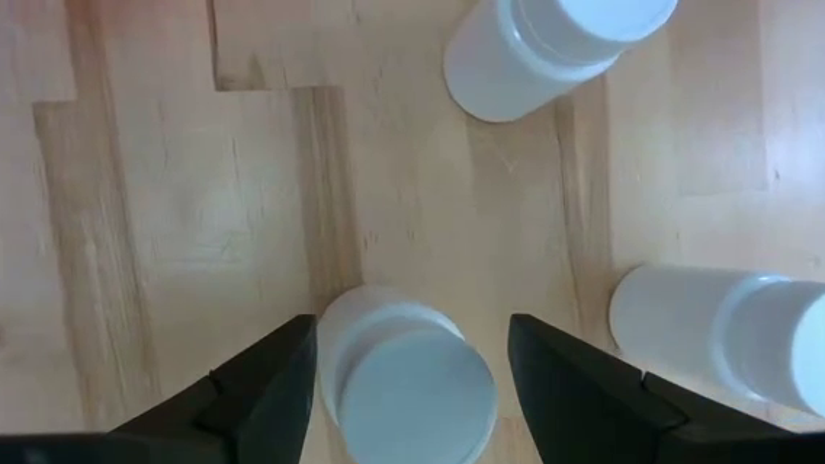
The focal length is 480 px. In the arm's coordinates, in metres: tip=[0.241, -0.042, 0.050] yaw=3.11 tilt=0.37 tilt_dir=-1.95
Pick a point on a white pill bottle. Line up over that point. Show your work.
White pill bottle: pixel (404, 386)
Where the gripper would land: (422, 341)
Gap right in the picture ≈ -0.007 m
Gap up in the picture ≈ -0.006 m
Picture right, in the arm's axes = (cos(yaw), sin(yaw)) = (cos(3.11), sin(3.11)) = (-1.000, 0.032)
Picture up, in the arm's axes = (-sin(yaw), cos(yaw)) = (-0.032, -1.000)
Move = gap right · picture right + gap up · picture up = -0.007 · (-1.000, 0.032) + (-0.006) · (-0.032, -1.000) = (0.007, 0.006) m
Goal = tip + move = (0.241, -0.042) + (0.007, 0.006) = (0.248, -0.036) m
Length of the move = √(0.007² + 0.006²) = 0.009 m
Already lined up (within 0.02 m)? 0.009 < 0.02, so yes
